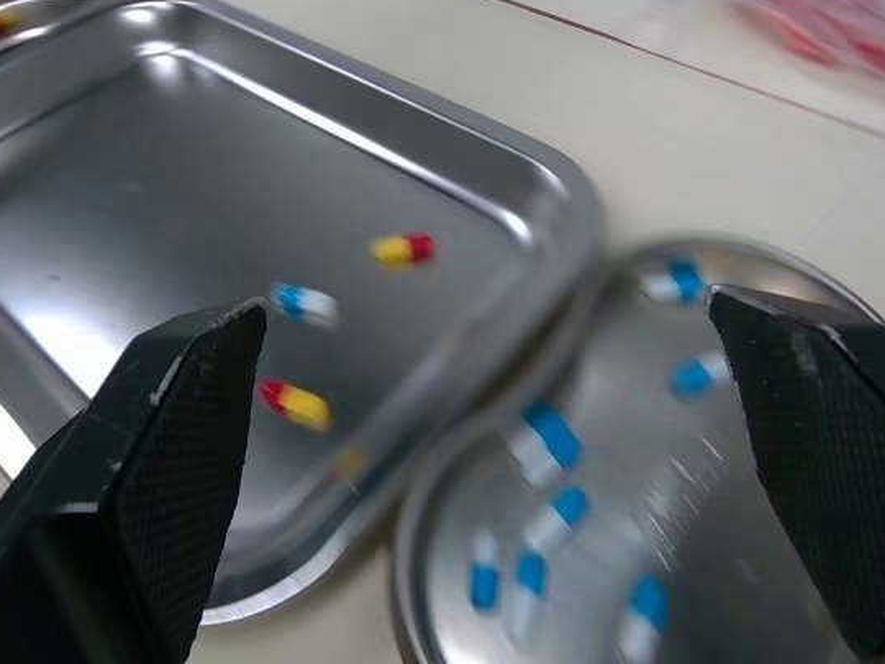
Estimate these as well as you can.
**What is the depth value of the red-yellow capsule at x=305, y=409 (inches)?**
About 8.3 inches.

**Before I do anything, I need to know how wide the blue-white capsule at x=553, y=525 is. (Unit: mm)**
Close to 10 millimeters.

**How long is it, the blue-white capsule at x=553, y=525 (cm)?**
2.2 centimeters, roughly.

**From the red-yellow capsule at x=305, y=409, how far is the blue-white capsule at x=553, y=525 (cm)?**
They're about 8.5 centimeters apart.

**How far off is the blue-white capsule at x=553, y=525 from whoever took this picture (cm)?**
About 18.0 centimeters.

